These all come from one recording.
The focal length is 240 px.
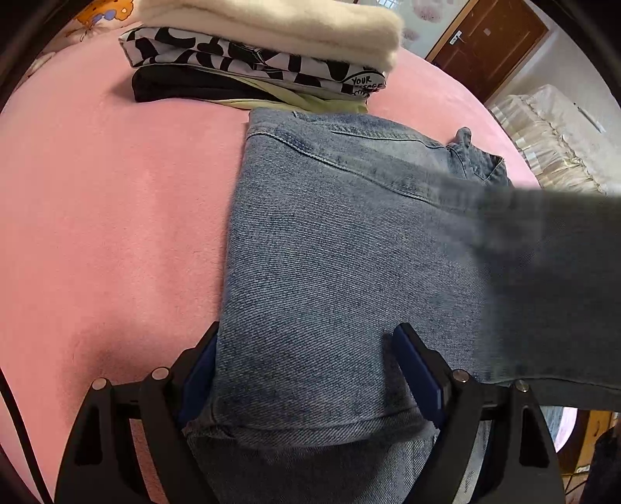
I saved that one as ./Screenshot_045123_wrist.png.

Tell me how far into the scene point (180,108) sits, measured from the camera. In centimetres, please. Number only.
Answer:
16.3
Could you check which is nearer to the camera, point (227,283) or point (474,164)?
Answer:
point (227,283)
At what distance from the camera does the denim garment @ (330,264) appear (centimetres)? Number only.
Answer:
11.8
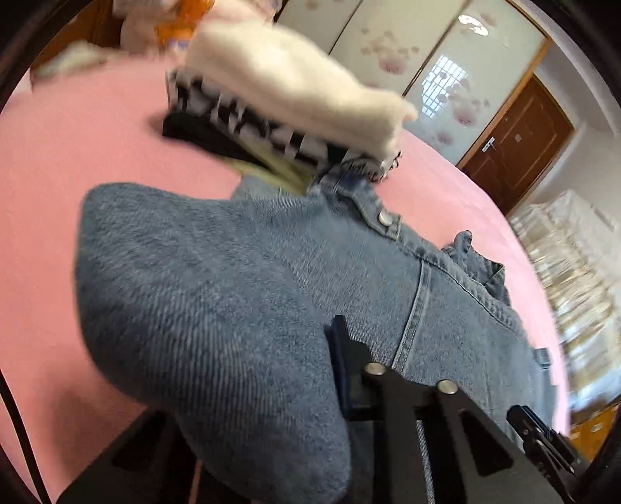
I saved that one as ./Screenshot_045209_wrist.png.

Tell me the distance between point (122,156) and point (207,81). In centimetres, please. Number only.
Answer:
11.9
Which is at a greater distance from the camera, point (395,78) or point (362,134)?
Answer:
point (395,78)
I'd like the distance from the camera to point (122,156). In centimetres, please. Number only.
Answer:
16.7
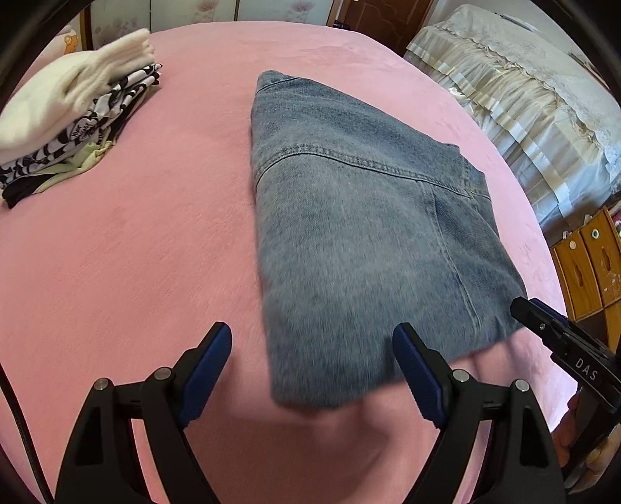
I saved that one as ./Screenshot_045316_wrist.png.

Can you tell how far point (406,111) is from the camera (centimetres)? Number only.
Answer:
34.4
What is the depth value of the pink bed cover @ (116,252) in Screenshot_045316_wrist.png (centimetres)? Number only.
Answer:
14.5
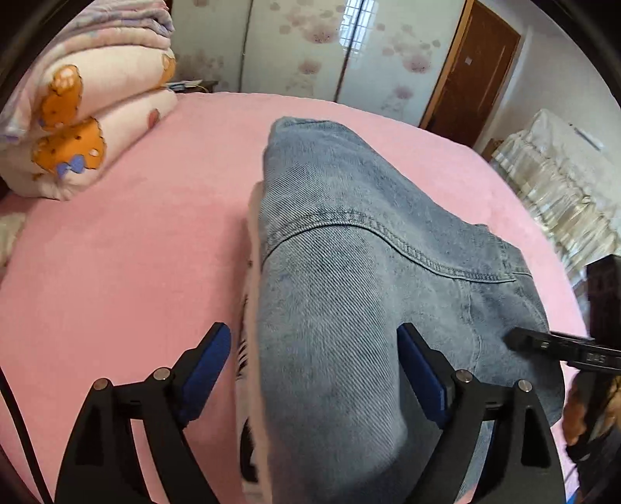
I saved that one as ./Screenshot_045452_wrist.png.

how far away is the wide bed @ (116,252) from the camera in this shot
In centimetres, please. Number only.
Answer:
24.7
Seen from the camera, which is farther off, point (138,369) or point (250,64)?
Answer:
point (250,64)
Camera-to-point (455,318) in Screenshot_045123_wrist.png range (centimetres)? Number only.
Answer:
13.3
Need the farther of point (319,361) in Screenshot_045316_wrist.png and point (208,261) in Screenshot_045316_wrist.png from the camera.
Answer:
point (208,261) in Screenshot_045316_wrist.png
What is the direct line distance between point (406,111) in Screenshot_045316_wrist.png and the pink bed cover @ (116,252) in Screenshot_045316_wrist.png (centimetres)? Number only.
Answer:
47.1
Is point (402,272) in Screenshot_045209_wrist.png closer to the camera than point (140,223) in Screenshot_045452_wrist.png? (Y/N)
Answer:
Y
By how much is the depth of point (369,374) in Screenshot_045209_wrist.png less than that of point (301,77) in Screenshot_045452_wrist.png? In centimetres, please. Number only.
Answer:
119.1
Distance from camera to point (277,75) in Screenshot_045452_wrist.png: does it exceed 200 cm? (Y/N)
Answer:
N
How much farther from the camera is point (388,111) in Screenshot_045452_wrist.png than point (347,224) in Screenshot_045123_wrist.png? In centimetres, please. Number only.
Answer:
128.1
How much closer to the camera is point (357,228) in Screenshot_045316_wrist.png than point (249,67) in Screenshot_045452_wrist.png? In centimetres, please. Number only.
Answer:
104.3
